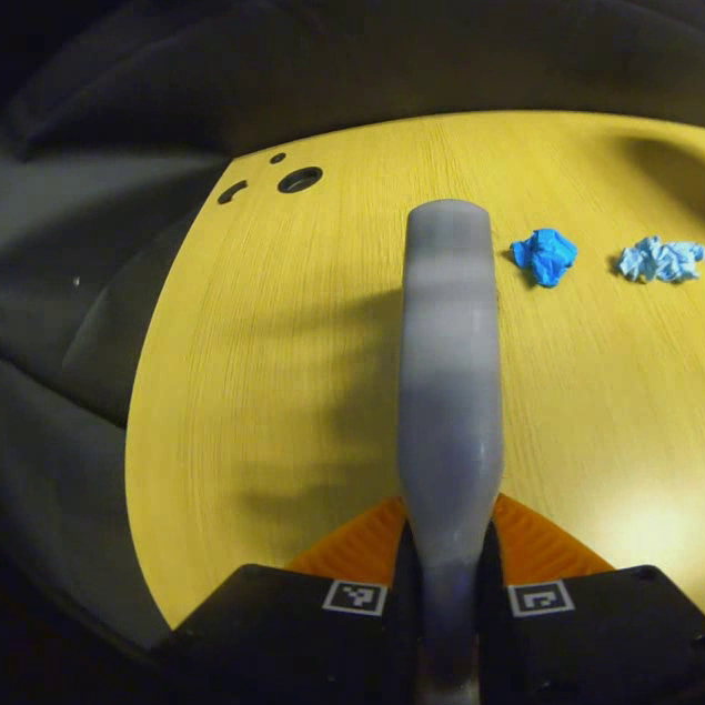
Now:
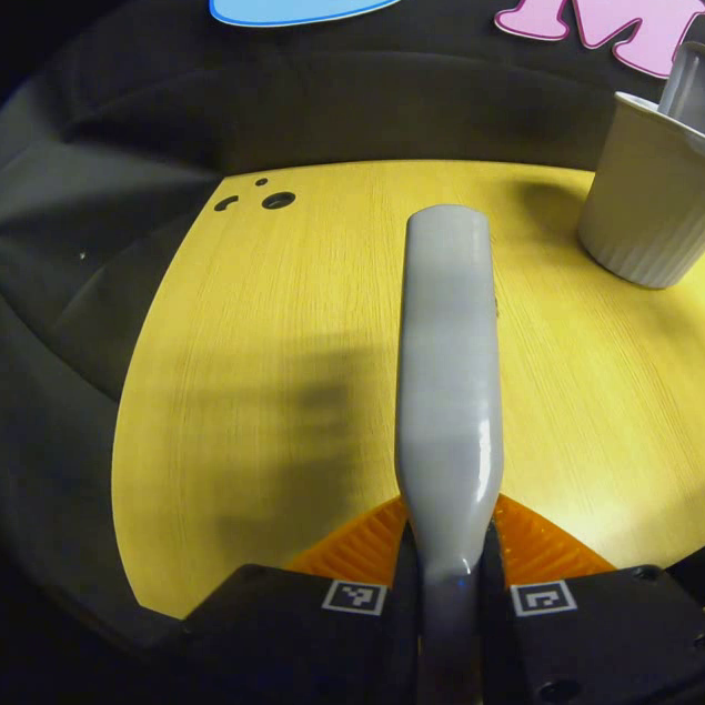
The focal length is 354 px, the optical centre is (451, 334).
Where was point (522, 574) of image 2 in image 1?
on the gripper
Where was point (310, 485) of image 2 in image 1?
hidden
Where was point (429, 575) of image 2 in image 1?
on the gripper
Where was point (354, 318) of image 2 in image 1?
hidden
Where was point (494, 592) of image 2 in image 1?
on the gripper
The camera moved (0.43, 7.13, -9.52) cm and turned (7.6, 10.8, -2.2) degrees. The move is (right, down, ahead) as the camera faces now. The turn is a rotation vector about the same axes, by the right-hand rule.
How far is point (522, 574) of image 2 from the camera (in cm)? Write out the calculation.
Same point in image 1: it moves with the camera, so can't triangulate
Depth ≈ 7.8 cm
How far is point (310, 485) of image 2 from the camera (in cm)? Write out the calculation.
Same point in image 1: hidden, so can't triangulate
Depth ≈ 23.9 cm
